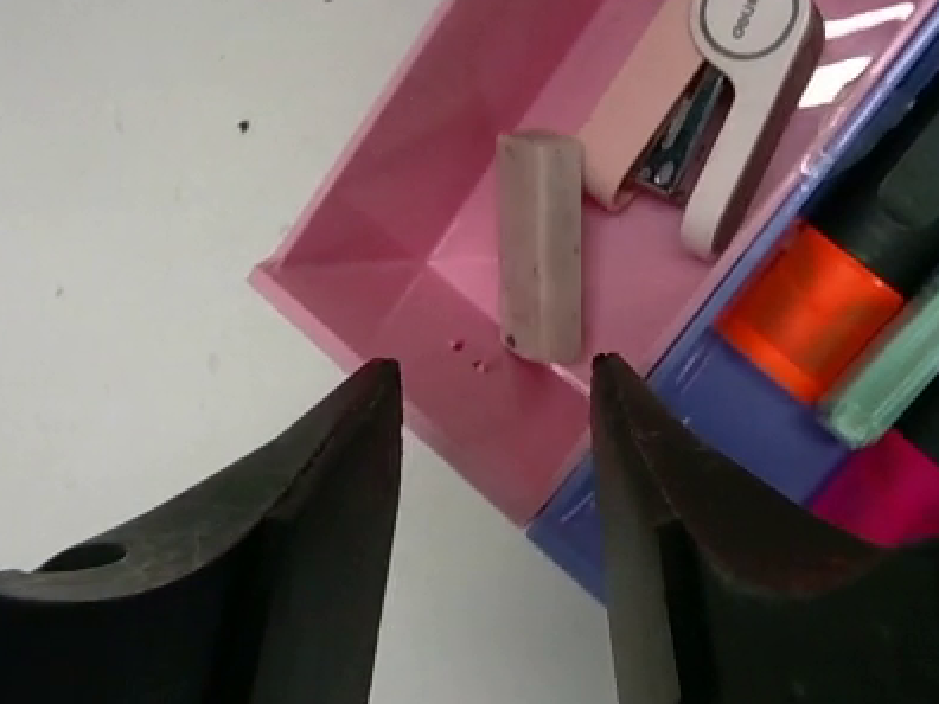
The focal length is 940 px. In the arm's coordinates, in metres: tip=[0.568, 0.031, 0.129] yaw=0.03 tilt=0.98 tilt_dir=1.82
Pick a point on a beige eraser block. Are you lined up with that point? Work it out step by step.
Beige eraser block: at (541, 242)
Spot straight below the gripper: (625, 354)
Gap right in the picture: about -0.014 m
Gap up in the picture: about 0.027 m
Picture right, in the arm's axes = (cos(yaw), sin(yaw)) = (cos(0.03), sin(0.03)) = (1.000, 0.030)
Picture up, in the arm's axes = (-sin(yaw), cos(yaw)) = (-0.030, 1.000)
Move = gap right * picture right + gap up * picture up = -0.014 * (1.000, 0.030) + 0.027 * (-0.030, 1.000) = (-0.015, 0.027) m
Goal = tip + move = (0.568, 0.031) + (-0.015, 0.027) = (0.553, 0.058) m
Distance to move = sqrt((-0.015)^2 + 0.027^2) = 0.031 m
Lined up (within 0.02 m)? 0.031 >= 0.02, so no
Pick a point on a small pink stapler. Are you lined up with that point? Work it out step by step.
Small pink stapler: at (714, 96)
Spot straight below the gripper: (625, 354)
Gap right in the picture: about 0.027 m
Gap up in the picture: about 0.058 m
Picture right, in the arm's axes = (cos(yaw), sin(yaw)) = (cos(0.03), sin(0.03)) = (1.000, 0.030)
Picture up, in the arm's axes = (-sin(yaw), cos(yaw)) = (-0.030, 1.000)
Move = gap right * picture right + gap up * picture up = 0.027 * (1.000, 0.030) + 0.058 * (-0.030, 1.000) = (0.025, 0.059) m
Goal = tip + move = (0.568, 0.031) + (0.025, 0.059) = (0.593, 0.090) m
Distance to move = sqrt(0.025^2 + 0.059^2) = 0.064 m
Lined up (within 0.02 m)? 0.064 >= 0.02, so no
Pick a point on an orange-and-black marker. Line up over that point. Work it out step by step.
Orange-and-black marker: at (928, 214)
Spot straight below the gripper: (625, 354)
Gap right in the picture: about 0.070 m
Gap up in the picture: about 0.030 m
Picture right, in the arm's axes = (cos(yaw), sin(yaw)) = (cos(0.03), sin(0.03)) = (1.000, 0.030)
Picture up, in the arm's axes = (-sin(yaw), cos(yaw)) = (-0.030, 1.000)
Move = gap right * picture right + gap up * picture up = 0.070 * (1.000, 0.030) + 0.030 * (-0.030, 1.000) = (0.069, 0.032) m
Goal = tip + move = (0.568, 0.031) + (0.069, 0.032) = (0.637, 0.063) m
Distance to move = sqrt(0.069^2 + 0.032^2) = 0.076 m
Lined up before the move (within 0.02 m)? 0.076 >= 0.02, so no
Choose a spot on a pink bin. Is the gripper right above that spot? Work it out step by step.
Pink bin: at (477, 81)
Spot straight below the gripper: (625, 354)
Gap right in the picture: about -0.022 m
Gap up in the picture: about 0.062 m
Picture right, in the arm's axes = (cos(yaw), sin(yaw)) = (cos(0.03), sin(0.03)) = (1.000, 0.030)
Picture up, in the arm's axes = (-sin(yaw), cos(yaw)) = (-0.030, 1.000)
Move = gap right * picture right + gap up * picture up = -0.022 * (1.000, 0.030) + 0.062 * (-0.030, 1.000) = (-0.024, 0.061) m
Goal = tip + move = (0.568, 0.031) + (-0.024, 0.061) = (0.544, 0.092) m
Distance to move = sqrt((-0.024)^2 + 0.061^2) = 0.066 m
Lined up (within 0.02 m)? 0.066 >= 0.02, so no
